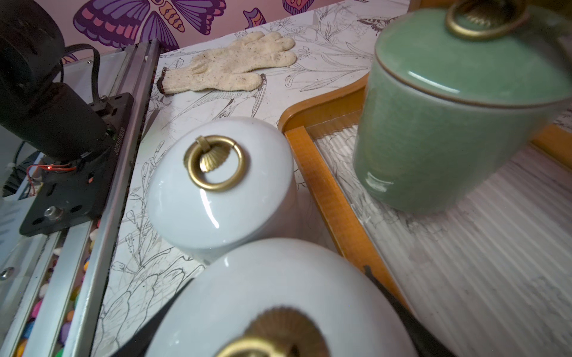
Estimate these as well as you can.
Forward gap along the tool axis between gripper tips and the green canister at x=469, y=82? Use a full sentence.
Counting only the direction the gripper points, the green canister at x=469, y=82 is ahead of the jaw tips by 0.7in.

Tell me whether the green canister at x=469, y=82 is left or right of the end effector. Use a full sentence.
The green canister at x=469, y=82 is positioned to the gripper's right.

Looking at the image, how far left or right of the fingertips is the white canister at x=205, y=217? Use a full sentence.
The left/right gap between the gripper fingers and the white canister at x=205, y=217 measures 1.2in left.

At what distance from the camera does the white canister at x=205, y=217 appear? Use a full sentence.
From where the picture was taken, the white canister at x=205, y=217 is about 3.2in away.

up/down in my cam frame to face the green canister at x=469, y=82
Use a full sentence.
To be aimed dead at the green canister at x=469, y=82, I should move in my camera view up.

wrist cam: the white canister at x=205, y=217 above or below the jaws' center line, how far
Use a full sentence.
For the arm to point straight at the white canister at x=205, y=217, its up/down shift in the gripper's own frame is 1.5in up.

